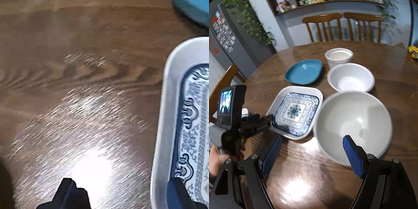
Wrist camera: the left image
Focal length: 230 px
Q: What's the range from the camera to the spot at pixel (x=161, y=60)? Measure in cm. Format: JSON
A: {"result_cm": 17.2}
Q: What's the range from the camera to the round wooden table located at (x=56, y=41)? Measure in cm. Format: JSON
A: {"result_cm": 20.1}
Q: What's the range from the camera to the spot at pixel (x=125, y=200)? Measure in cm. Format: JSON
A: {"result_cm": 12.6}
